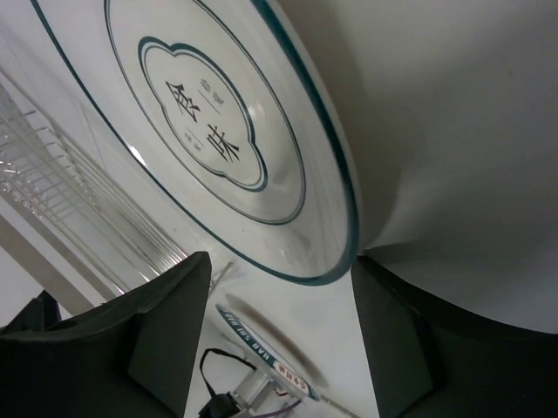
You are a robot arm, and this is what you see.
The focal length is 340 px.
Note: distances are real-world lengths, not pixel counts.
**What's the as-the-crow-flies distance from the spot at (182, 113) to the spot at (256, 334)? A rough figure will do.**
around 386 millimeters

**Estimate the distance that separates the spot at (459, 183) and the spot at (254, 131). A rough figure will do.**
around 77 millimeters

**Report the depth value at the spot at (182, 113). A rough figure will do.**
around 164 millimeters

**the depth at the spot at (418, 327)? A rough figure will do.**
around 78 millimeters

